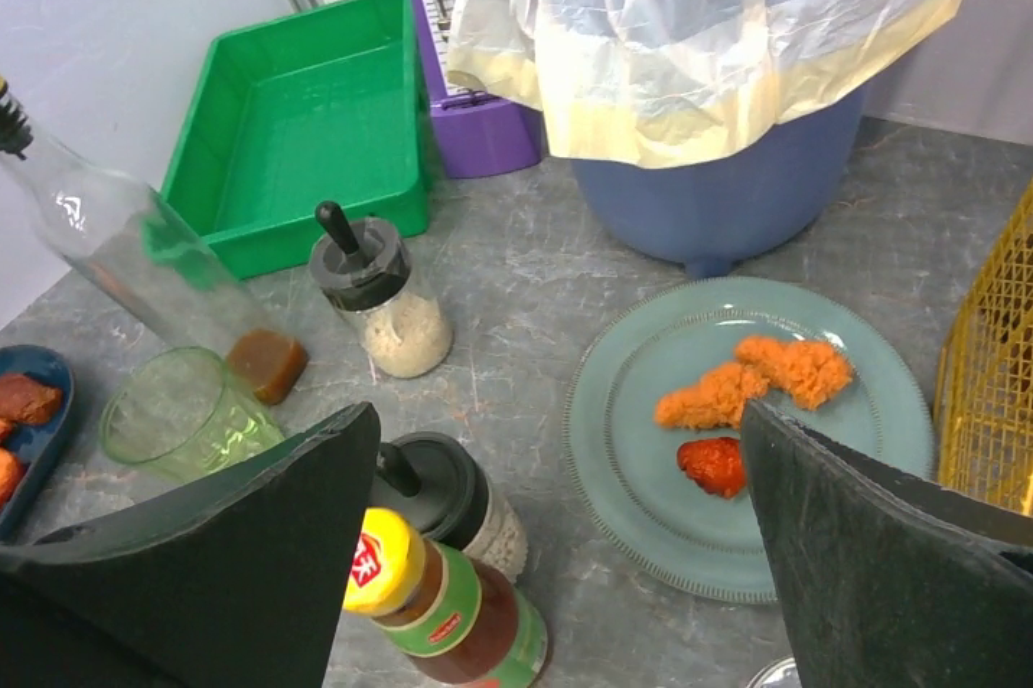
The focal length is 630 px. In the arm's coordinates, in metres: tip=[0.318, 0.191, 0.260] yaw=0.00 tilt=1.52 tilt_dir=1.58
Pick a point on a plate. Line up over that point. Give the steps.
Plate: at (681, 530)
Going straight down, the gripper lands at: (636, 634)
Gap right in the picture ~ 0.031 m
Gap up in the picture ~ 0.054 m
Picture right, in the arm's axes = (cos(yaw), sin(yaw)) = (cos(0.00), sin(0.00)) = (1.000, 0.000)
Picture up, in the arm's axes = (-sin(yaw), cos(yaw)) = (0.000, 1.000)
Move = gap right * picture right + gap up * picture up = 0.031 * (1.000, 0.000) + 0.054 * (0.000, 1.000) = (0.031, 0.054) m
New position = tip + move = (0.318, 0.191) + (0.031, 0.054) = (0.349, 0.245) m
Length of the move = sqrt(0.031**2 + 0.054**2) = 0.062 m
Lined up already (within 0.02 m)? 0.062 >= 0.02, so no
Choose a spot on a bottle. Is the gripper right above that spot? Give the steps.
Bottle: at (108, 225)
Going straight down, the gripper lands at: (636, 634)
Gap right in the picture ~ -0.261 m
Gap up in the picture ~ 0.176 m
Picture right, in the arm's axes = (cos(yaw), sin(yaw)) = (cos(0.00), sin(0.00)) = (1.000, 0.000)
Picture up, in the arm's axes = (-sin(yaw), cos(yaw)) = (0.000, 1.000)
Move = gap right * picture right + gap up * picture up = -0.261 * (1.000, 0.000) + 0.176 * (0.000, 1.000) = (-0.261, 0.176) m
New position = tip + move = (0.318, 0.191) + (-0.261, 0.176) = (0.057, 0.367) m
Length of the move = sqrt((-0.261)**2 + 0.176**2) = 0.315 m
Lined up (within 0.02 m)? 0.315 >= 0.02, so no
